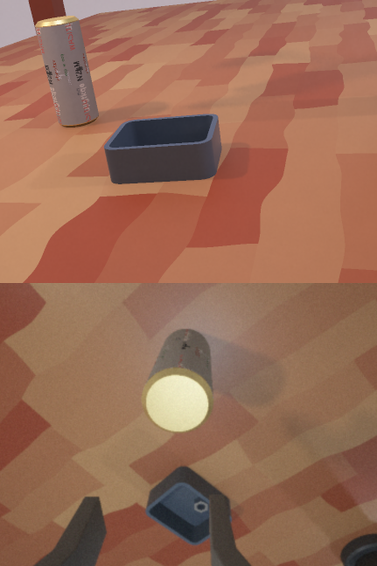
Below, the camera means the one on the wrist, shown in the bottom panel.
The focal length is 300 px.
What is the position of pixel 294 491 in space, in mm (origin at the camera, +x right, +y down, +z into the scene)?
(150, 95, 427)

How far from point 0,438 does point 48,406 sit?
90 millimetres

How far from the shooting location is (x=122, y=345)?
1.098 ft

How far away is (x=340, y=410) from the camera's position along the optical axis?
0.36 m

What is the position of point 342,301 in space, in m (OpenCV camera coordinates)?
(0.155, -0.124, 0.302)

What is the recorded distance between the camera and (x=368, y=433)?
37.5cm

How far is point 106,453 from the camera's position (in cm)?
40.8

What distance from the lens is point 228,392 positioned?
1.170 ft

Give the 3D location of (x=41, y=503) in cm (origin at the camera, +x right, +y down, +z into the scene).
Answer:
(-22.3, 11.9, 45.9)

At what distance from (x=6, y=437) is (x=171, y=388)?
11.80 inches

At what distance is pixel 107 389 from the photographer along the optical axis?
0.36 m

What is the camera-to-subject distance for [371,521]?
44.9cm

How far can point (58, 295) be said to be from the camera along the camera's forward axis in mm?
312

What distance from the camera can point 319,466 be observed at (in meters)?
0.40

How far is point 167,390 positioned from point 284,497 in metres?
0.30
